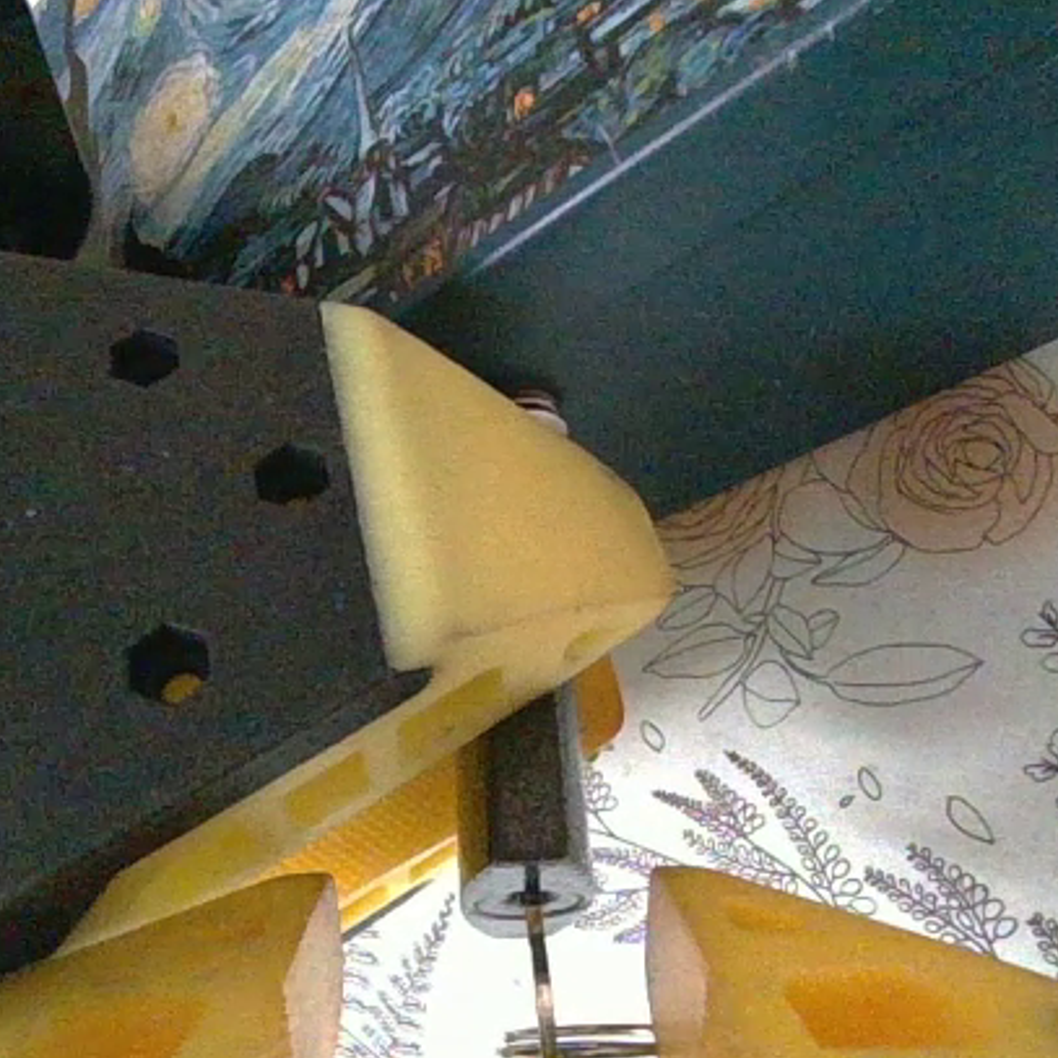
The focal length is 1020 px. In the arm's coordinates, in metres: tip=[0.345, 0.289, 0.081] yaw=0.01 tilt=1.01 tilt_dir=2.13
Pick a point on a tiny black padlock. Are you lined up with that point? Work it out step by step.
Tiny black padlock: pixel (523, 791)
Where the gripper would land, going straight down: (493, 921)
Error right in the picture ~ 0.005 m
Error up in the picture ~ 0.011 m
Picture right, in the arm's axes = (cos(yaw), sin(yaw)) = (cos(0.01), sin(0.01)) = (1.000, 0.010)
Picture up, in the arm's axes = (-sin(yaw), cos(yaw)) = (-0.010, 1.000)
Move = error right * picture right + error up * picture up = 0.005 * (1.000, 0.010) + 0.011 * (-0.010, 1.000) = (0.005, 0.011) m
New position = tip + move = (0.345, 0.289) + (0.005, 0.011) = (0.350, 0.300) m
Length of the move = sqrt(0.005**2 + 0.011**2) = 0.012 m
Lined up (within 0.02 m)? 0.012 < 0.02, so yes
